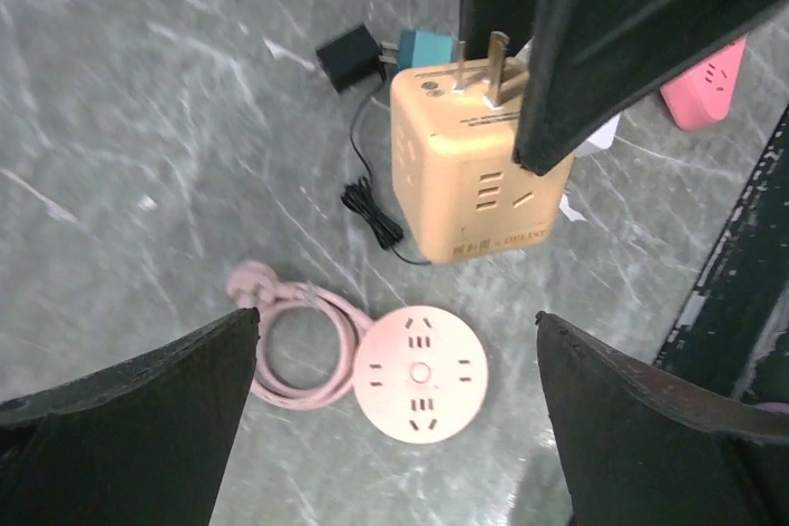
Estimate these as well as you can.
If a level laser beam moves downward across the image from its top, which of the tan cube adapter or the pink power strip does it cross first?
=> the pink power strip
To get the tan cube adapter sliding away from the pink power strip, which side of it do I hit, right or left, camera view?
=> right
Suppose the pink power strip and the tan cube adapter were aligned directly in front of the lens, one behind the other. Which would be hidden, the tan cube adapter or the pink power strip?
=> the pink power strip
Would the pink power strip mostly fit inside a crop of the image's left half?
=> no
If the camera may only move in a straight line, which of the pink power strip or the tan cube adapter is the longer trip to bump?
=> the pink power strip
